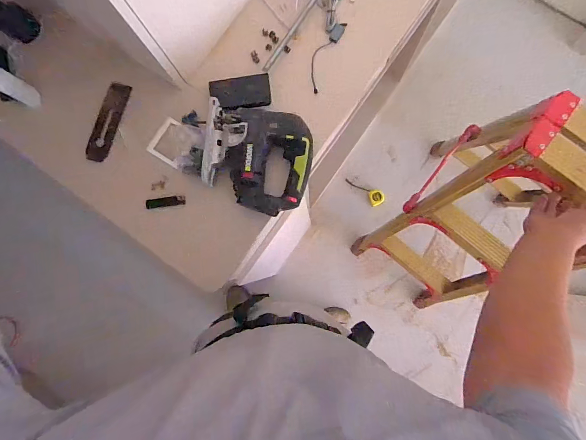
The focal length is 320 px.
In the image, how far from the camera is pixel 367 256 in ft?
5.364

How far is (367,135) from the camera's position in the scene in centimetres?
154.0

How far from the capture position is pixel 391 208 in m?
1.602

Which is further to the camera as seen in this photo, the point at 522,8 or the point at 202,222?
the point at 522,8

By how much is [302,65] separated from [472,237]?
26.91 inches

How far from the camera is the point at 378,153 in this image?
5.140 ft

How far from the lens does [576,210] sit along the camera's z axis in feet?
1.942

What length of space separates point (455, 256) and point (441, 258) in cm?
7.0

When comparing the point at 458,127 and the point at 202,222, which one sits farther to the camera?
the point at 458,127

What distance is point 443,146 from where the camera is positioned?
151.7 centimetres

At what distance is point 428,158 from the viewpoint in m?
1.570

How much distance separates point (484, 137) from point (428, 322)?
35.80 inches

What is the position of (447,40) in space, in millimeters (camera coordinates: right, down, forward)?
(908, -1054, 1859)

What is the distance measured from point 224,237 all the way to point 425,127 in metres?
1.216

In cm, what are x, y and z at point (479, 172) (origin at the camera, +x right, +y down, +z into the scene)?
(44.0, -11.2, 76.1)

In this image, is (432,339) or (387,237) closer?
(387,237)

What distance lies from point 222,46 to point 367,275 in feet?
4.132

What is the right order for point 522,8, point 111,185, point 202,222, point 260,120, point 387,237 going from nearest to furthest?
1. point 260,120
2. point 111,185
3. point 202,222
4. point 387,237
5. point 522,8

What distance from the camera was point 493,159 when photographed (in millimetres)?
714

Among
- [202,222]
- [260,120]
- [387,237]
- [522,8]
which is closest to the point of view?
[260,120]

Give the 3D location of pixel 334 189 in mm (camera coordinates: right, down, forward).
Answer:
(209, -152, 1612)

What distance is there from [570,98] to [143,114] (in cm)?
86.7

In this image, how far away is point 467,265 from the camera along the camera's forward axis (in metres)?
1.467
